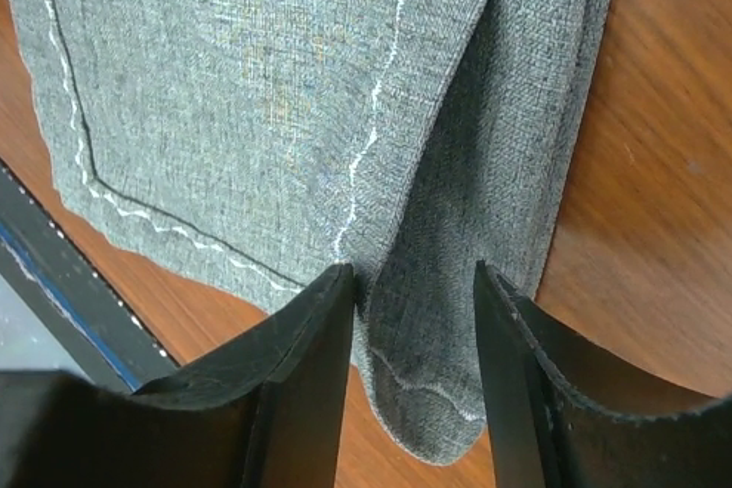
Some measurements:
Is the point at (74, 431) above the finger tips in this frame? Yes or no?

No.

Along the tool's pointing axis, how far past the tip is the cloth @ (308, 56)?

Projected onto the approach axis, the distance from the fingertips to the cloth comes to 0.062 m.

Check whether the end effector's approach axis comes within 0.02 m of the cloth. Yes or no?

No

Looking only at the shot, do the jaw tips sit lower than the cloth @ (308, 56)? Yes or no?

Yes.

